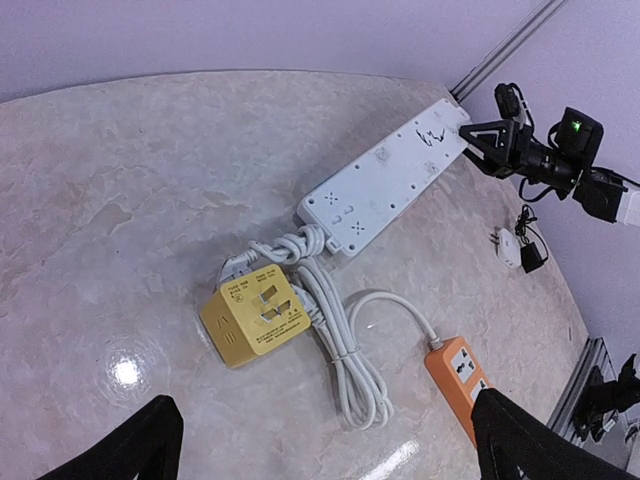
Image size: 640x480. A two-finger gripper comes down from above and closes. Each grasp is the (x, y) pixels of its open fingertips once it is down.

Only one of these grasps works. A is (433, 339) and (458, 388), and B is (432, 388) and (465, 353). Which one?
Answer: B

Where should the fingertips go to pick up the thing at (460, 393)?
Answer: [[424, 382], [451, 329]]

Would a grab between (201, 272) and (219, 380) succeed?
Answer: No

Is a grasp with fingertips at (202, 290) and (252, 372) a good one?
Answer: Yes

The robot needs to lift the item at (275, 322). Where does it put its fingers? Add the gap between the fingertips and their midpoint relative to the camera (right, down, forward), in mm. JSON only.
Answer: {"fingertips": [[231, 274], [281, 357]], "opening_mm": 81, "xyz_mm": [-54, 63, 288]}

